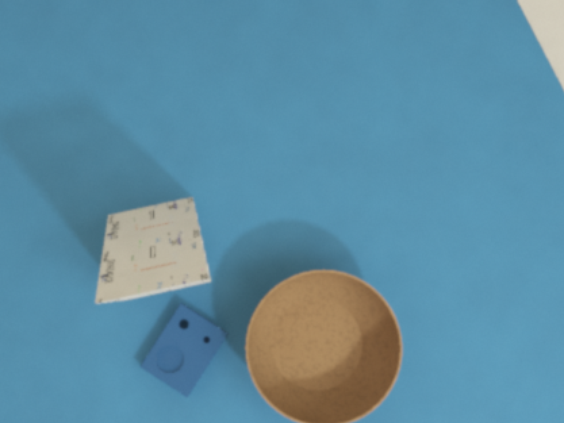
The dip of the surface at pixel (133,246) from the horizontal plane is 67 degrees.
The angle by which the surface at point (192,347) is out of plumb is 90 degrees.
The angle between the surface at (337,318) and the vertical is 90 degrees.
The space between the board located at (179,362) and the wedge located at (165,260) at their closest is 12 mm.
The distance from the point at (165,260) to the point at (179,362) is 146 mm.
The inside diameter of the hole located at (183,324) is 8 mm.
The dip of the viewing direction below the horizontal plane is 83 degrees.
